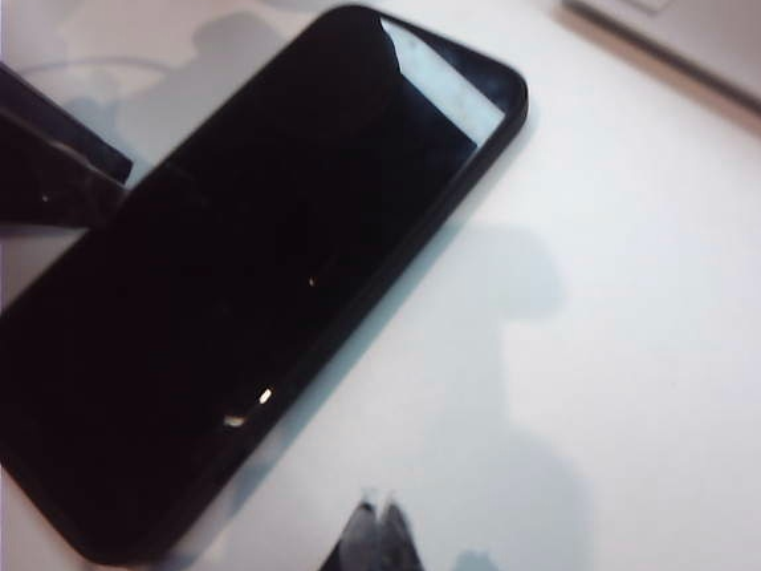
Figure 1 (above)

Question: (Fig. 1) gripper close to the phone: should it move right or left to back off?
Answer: Right.

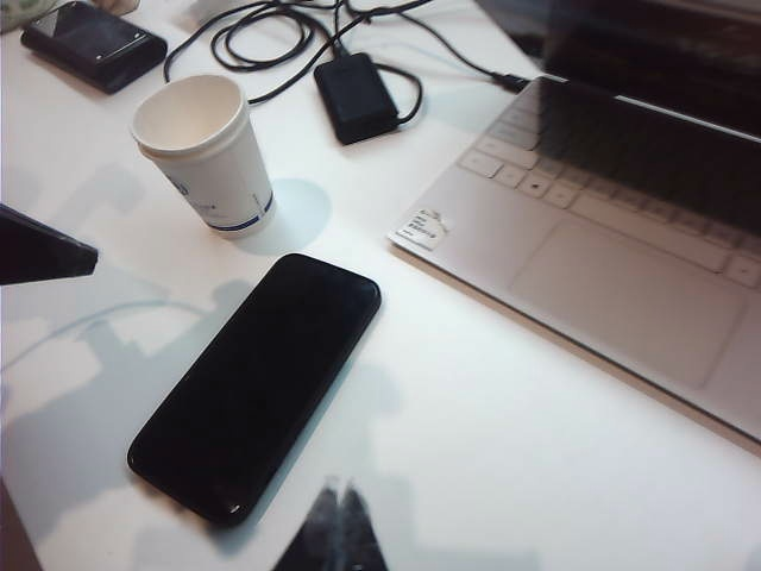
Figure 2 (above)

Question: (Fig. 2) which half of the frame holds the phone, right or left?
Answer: Left.

